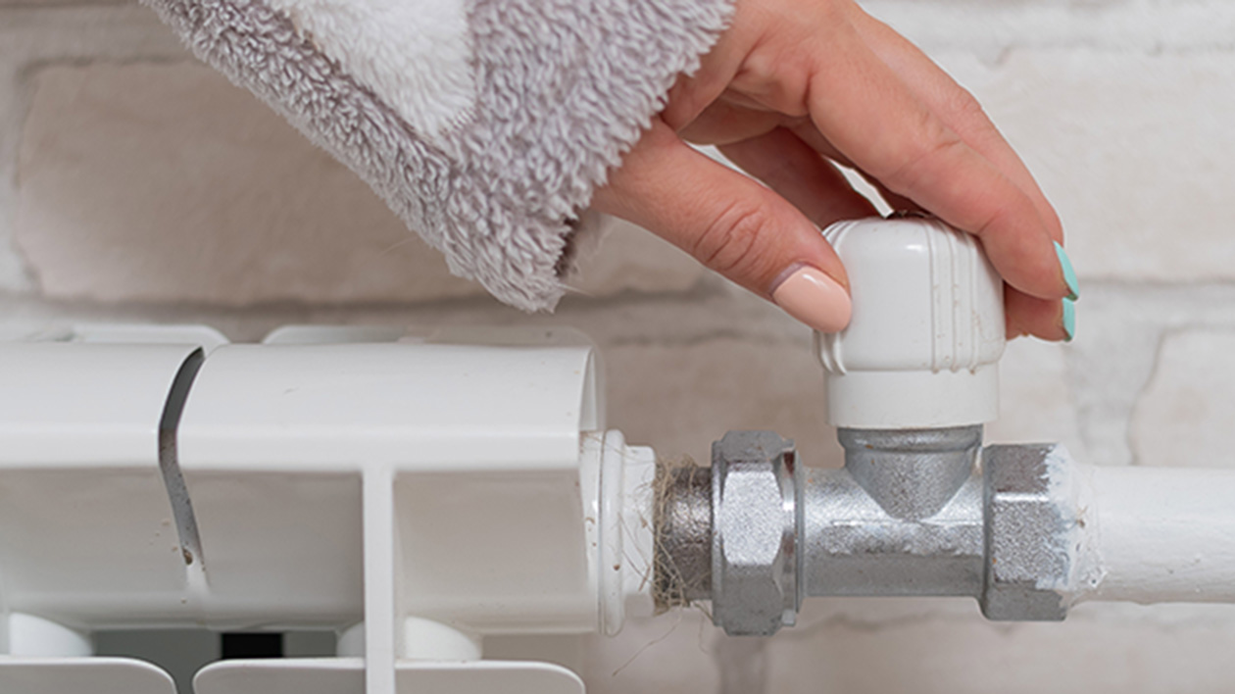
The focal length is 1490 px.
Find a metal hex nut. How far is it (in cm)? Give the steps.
Position in the image: (755, 534)
Edge pixels: (755, 432), (755, 633)
Size in the image = 633 - 432 = 201 px
True size: about 3.9 cm
Depth = focal length * true size / size in the image = 1490 * 3.9 / 201 = 28.9 cm
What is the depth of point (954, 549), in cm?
29.1
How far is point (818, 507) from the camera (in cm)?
29.7
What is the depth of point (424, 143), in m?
0.278
